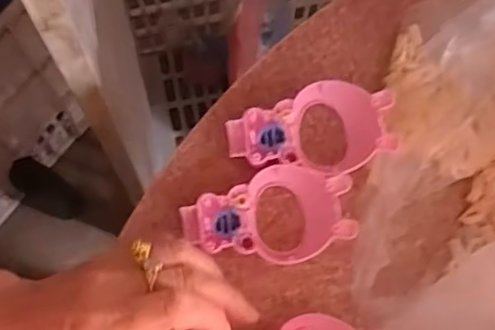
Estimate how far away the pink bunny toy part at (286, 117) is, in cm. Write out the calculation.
Endpoints: (226, 134), (393, 138)
Actual size ≈ 10.6 cm
Size in pixels = sqrt((393 - 226)^2 + (138 - 134)^2) = 167 px
Focal length ≈ 570 px
Depth = focal length * actual size / size in pixels = 570 * 10.6 / 167 = 36.2 cm
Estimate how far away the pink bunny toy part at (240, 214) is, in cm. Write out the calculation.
Endpoints: (179, 209), (350, 188)
Actual size ≈ 10.7 cm
Size in pixels = sqrt((350 - 179)^2 + (209 - 188)^2) = 172 px
Depth = focal length * actual size / size in pixels = 570 * 10.7 / 172 = 35.5 cm
